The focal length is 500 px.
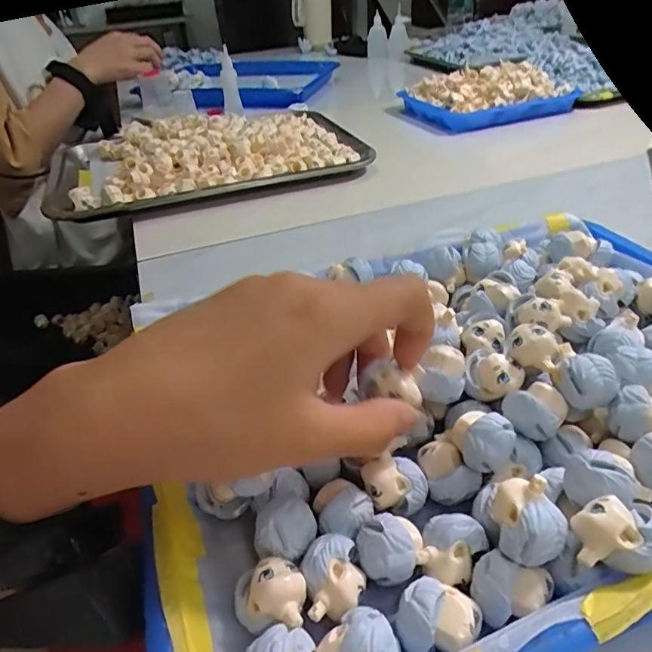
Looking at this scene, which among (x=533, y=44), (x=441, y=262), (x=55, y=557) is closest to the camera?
(x=55, y=557)

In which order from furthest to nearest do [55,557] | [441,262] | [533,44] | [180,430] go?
[533,44]
[441,262]
[55,557]
[180,430]

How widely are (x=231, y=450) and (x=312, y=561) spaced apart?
56 mm

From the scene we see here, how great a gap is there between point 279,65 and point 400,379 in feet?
3.652

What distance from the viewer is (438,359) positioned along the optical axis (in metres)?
0.224

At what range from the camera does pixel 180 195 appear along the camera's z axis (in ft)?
1.670

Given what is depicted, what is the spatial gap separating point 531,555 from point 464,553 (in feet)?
0.080

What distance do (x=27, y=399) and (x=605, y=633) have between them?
19.8cm

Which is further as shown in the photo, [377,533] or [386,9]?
[386,9]

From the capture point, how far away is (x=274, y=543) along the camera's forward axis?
0.605 ft

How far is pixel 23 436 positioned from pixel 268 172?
0.426 metres

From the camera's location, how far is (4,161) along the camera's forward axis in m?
0.695

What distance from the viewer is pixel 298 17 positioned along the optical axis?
1175mm

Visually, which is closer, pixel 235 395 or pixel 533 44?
pixel 235 395

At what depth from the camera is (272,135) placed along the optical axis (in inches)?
22.54

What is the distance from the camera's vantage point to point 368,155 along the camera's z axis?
552 millimetres

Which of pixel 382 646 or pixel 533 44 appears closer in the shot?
pixel 382 646

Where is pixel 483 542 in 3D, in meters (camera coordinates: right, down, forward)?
(0.058, 0.079, 0.185)

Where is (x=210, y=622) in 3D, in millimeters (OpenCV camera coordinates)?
(-40, 102, 174)

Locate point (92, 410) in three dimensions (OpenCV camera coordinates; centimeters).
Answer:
(-7.2, 2.6, 15.6)

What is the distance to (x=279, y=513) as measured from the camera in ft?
0.622

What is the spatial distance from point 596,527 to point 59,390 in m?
0.183

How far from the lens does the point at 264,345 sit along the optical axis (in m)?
0.163
